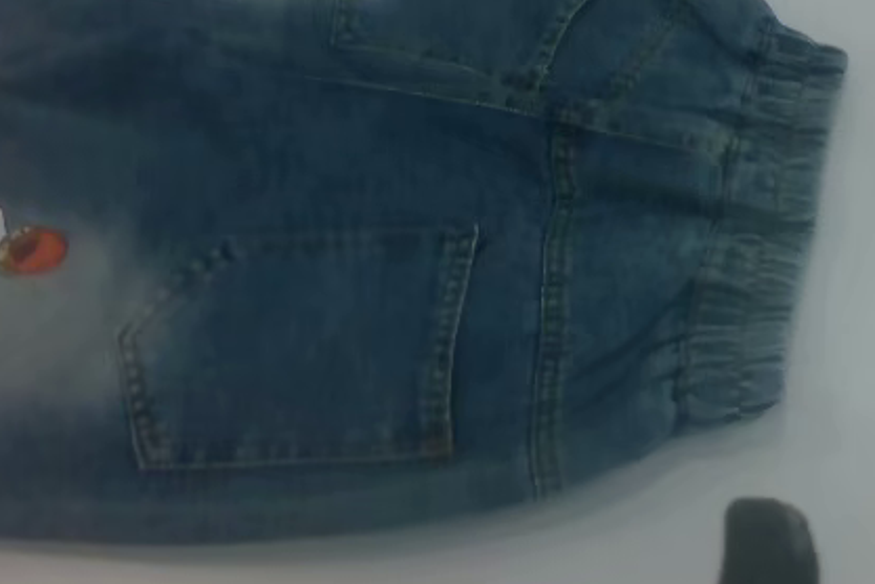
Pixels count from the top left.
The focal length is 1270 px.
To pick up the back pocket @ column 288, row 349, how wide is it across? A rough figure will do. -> 12 cm.
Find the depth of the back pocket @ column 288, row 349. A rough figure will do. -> 48 cm.
